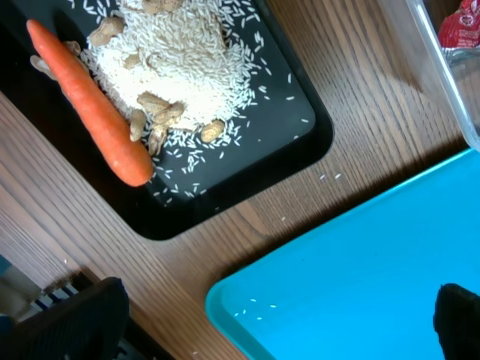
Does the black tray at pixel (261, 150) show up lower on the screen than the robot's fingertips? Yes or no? no
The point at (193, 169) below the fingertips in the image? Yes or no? no
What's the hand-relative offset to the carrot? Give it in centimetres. left by 14.3 cm, up by 2.0 cm and forward by 17.4 cm
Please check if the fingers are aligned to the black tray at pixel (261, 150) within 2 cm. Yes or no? no
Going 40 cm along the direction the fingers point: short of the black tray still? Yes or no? no
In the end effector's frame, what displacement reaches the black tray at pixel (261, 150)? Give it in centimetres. left by 1.7 cm, down by 2.8 cm and forward by 19.4 cm
